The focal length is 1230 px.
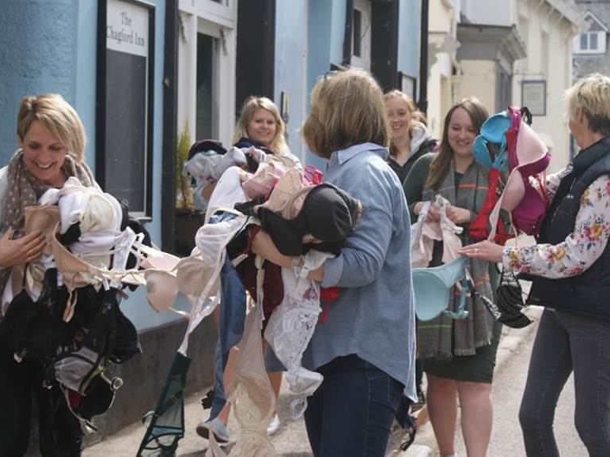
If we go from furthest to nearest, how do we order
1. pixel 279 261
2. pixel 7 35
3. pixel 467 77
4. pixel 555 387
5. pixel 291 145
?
1. pixel 467 77
2. pixel 291 145
3. pixel 7 35
4. pixel 555 387
5. pixel 279 261

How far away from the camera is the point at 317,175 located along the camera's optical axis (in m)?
4.17

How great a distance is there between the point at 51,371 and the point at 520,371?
5567mm

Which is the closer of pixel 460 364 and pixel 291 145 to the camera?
pixel 460 364

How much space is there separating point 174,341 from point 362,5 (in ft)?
20.8

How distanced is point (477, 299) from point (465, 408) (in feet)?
1.82

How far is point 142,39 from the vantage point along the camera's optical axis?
24.2 feet

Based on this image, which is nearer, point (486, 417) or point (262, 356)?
point (262, 356)

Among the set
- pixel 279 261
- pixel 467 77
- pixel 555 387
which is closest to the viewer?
pixel 279 261

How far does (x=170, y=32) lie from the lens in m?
7.67

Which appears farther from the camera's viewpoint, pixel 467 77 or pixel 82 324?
pixel 467 77

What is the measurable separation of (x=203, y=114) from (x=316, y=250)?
5576 mm

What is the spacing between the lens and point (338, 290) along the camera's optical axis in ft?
13.1

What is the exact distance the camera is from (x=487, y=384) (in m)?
5.97

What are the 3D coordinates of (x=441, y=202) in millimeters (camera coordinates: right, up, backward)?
(651, 122, -5859)

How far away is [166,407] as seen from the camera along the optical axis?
13.1 ft

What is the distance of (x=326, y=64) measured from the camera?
36.2 feet

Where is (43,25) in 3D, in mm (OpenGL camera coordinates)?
(-1312, 1019, -6180)

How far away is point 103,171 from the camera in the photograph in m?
6.77

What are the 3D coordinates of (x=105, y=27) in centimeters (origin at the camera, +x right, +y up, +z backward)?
(-108, 109, -665)

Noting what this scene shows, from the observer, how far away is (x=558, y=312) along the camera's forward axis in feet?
16.4

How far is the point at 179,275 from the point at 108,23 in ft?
10.7

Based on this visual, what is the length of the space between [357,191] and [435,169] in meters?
2.19
